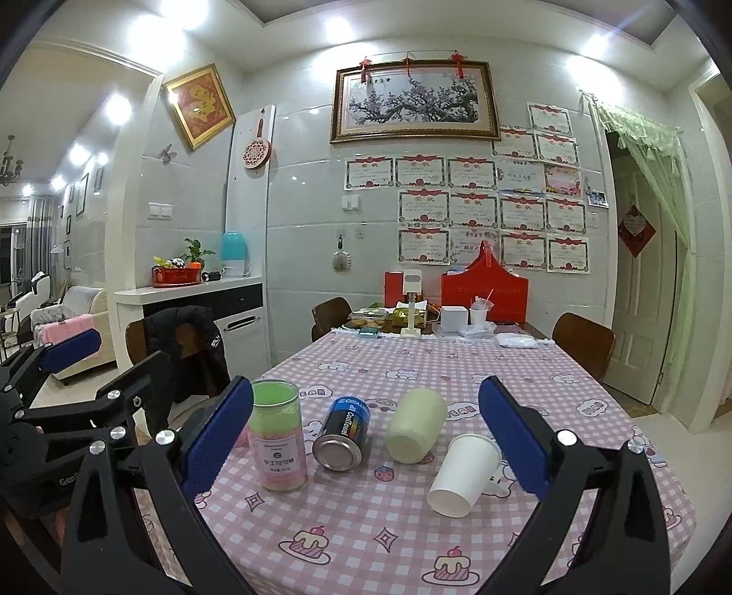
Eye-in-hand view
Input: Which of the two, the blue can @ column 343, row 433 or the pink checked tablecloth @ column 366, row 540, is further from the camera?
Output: the blue can
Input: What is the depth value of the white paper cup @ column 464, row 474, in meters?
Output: approx. 0.247 m
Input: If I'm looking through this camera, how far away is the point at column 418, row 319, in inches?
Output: approx. 42.0 in
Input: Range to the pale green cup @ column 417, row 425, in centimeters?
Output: approx. 33.9 cm
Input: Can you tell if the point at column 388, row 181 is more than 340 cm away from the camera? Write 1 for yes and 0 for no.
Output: 0
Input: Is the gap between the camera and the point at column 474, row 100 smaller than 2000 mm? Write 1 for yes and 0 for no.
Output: 1
